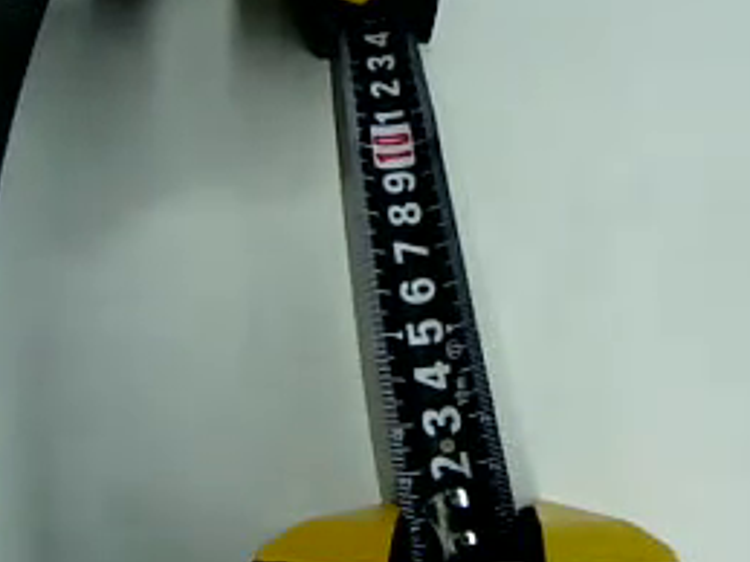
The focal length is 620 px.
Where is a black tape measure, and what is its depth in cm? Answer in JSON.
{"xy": [421, 340], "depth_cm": 13.0}
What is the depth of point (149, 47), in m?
0.192
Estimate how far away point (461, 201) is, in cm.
16.1
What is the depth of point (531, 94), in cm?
17.6
